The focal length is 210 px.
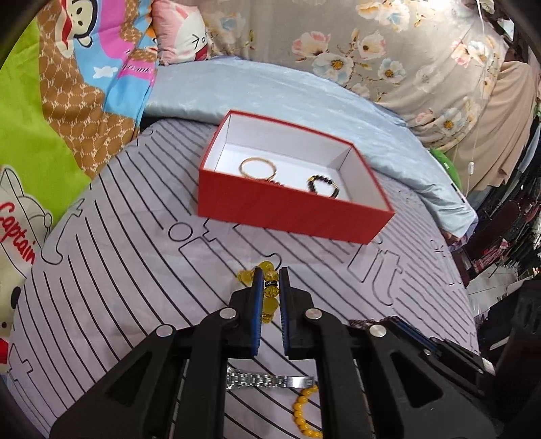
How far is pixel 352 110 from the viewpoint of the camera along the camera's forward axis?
2.399ft

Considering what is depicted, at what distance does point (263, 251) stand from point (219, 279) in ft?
0.19

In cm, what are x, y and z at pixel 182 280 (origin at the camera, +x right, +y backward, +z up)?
(-8.0, -17.2, -5.5)

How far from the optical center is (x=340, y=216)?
22.2 cm

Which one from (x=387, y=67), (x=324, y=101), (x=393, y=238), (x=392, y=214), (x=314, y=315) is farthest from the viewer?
(x=387, y=67)

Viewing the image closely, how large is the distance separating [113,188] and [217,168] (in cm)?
15.1

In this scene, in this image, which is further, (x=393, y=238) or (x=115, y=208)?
(x=393, y=238)

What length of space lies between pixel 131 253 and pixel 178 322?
0.08m

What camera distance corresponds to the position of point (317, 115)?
1.625ft

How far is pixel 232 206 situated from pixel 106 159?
0.28 metres

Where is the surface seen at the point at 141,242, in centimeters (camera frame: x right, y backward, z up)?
(-12.9, -17.9, -2.4)

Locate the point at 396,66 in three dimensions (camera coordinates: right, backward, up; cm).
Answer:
(70.0, -75.7, 84.9)

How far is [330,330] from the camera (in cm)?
6.7

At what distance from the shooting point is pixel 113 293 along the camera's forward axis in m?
0.14

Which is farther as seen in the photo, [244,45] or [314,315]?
[244,45]

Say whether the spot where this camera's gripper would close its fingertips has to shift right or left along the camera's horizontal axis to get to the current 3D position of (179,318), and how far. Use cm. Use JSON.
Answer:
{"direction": "left", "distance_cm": 7.6}

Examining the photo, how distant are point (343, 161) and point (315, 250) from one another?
0.709 ft

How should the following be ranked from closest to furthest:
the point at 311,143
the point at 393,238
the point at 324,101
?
the point at 393,238
the point at 311,143
the point at 324,101

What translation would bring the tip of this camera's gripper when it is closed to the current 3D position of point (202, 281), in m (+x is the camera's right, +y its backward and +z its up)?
(-0.062, -0.047, -0.022)

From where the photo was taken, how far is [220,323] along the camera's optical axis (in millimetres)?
71

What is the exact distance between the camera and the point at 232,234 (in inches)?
8.74

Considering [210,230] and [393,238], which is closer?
[210,230]

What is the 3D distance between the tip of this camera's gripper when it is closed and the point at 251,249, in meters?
0.09

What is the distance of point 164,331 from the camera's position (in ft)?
0.21

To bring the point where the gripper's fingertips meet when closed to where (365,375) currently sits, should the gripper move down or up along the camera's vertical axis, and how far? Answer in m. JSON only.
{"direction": "down", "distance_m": 0.022}

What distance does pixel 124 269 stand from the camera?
0.16 meters

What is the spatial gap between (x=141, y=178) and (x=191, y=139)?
0.13 m
